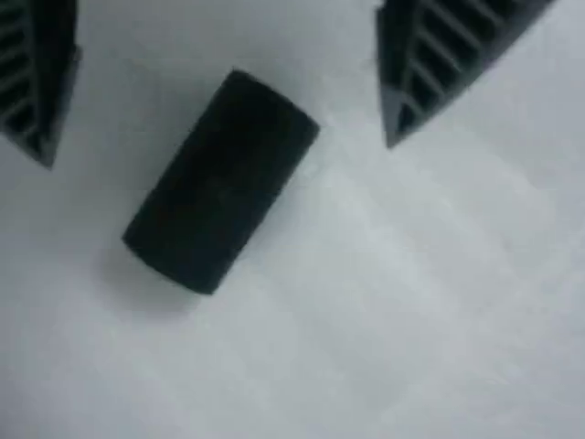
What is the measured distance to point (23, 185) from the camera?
183 mm

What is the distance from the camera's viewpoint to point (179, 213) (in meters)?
0.131

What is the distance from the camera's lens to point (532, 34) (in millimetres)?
146

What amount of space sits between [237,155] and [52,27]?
2.36 inches

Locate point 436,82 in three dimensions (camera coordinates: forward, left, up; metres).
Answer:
(0.083, -0.027, 0.027)

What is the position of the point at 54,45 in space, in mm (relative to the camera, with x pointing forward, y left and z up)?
(83, 50, 35)

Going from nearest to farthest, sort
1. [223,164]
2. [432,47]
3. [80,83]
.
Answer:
[432,47], [223,164], [80,83]

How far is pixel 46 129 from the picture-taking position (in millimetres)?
89

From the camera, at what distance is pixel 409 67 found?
0.085 meters

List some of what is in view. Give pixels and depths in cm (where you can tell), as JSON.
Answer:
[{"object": "short black sleeve", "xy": [220, 183], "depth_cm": 13.1}, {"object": "white mat", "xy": [411, 320]}]

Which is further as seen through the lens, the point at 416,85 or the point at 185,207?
the point at 185,207

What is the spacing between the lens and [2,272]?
18.1 cm

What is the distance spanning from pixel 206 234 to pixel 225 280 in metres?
0.033

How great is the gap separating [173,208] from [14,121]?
52 millimetres

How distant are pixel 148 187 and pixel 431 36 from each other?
0.429 ft

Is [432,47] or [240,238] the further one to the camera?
[240,238]

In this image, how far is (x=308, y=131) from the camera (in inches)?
5.36

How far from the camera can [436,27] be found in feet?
0.250
